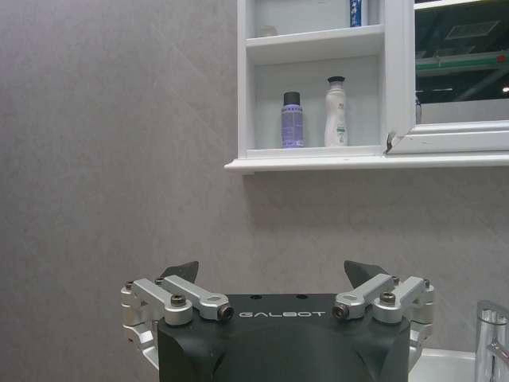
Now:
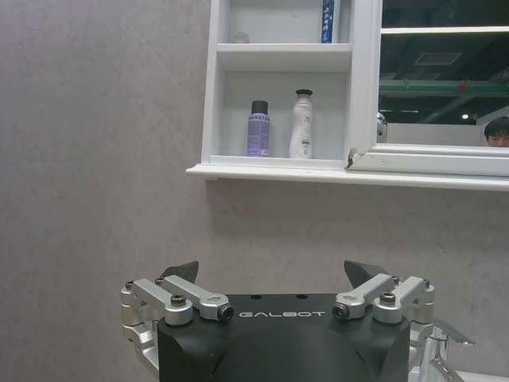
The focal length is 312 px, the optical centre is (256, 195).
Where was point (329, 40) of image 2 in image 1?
[359, 23]
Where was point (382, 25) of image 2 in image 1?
[416, 1]
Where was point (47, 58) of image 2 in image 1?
[86, 70]
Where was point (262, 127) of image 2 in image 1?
[296, 118]
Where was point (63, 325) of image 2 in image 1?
[117, 320]
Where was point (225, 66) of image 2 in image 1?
[254, 61]
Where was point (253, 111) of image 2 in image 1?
[285, 103]
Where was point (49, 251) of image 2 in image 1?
[100, 252]
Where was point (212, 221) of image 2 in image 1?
[251, 215]
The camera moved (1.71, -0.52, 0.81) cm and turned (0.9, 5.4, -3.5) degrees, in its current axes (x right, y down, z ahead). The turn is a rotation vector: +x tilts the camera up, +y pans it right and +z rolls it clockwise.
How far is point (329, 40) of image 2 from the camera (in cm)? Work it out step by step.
In image 1: (359, 23)
Lens distortion: small
With the camera's turn undone = (359, 23) rotated by (-0.9, -5.4, 3.5) degrees = (336, 39)
Parallax in x = 336 - 329 = 7 px, too small to triangulate
Estimated depth: about 63.8 cm
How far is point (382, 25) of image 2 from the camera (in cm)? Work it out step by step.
In image 1: (416, 1)
Lens distortion: small
With the camera's turn undone = (416, 1) rotated by (-0.9, -5.4, 3.5) degrees = (390, 25)
Parallax in x = 390 - 382 = 8 px, too small to triangulate
Estimated depth: about 57.0 cm
